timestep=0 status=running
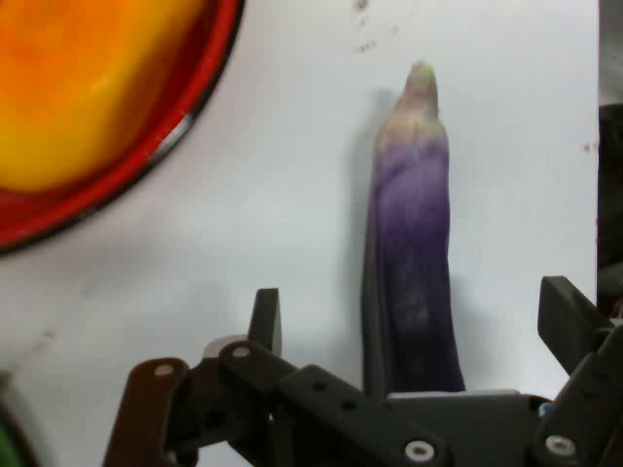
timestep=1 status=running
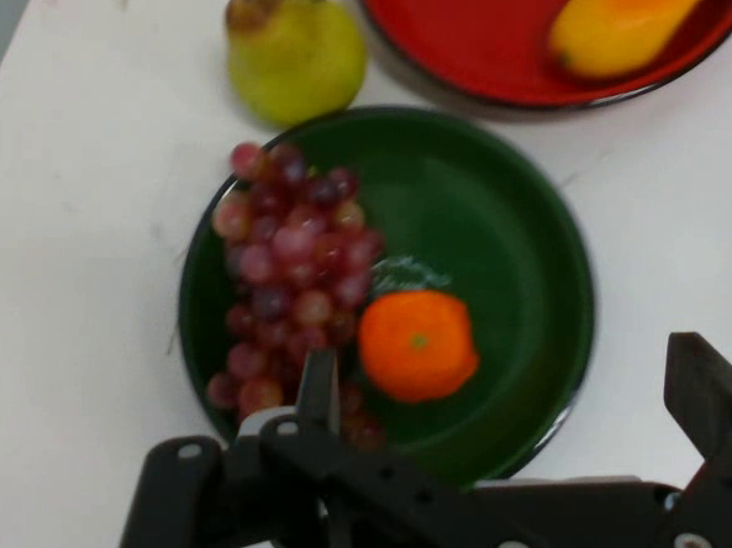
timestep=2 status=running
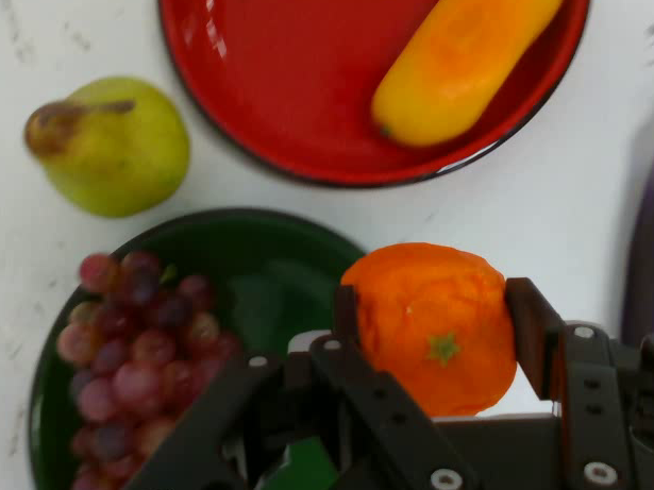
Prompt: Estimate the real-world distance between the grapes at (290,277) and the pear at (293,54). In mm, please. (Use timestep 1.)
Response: 113 mm

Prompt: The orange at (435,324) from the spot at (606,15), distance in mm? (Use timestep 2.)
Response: 283 mm

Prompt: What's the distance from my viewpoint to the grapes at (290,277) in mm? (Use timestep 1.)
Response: 375 mm

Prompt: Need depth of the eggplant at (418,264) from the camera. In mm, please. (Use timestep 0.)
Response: 215 mm

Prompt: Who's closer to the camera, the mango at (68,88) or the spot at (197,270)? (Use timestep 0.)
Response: The mango at (68,88)

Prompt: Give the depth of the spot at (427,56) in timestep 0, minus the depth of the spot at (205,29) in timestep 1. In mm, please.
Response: -219 mm

